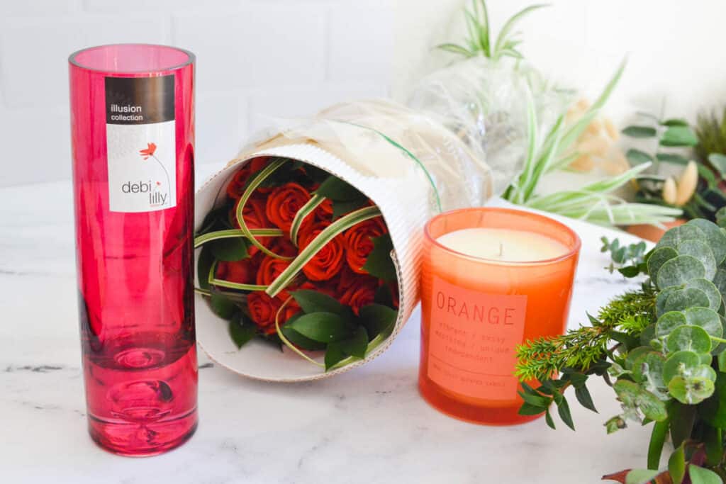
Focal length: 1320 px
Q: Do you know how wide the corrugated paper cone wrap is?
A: About 13.9 cm
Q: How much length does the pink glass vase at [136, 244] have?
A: About 24.3 cm
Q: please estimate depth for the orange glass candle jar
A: About 84.4 cm
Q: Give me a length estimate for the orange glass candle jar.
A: About 14.1 cm
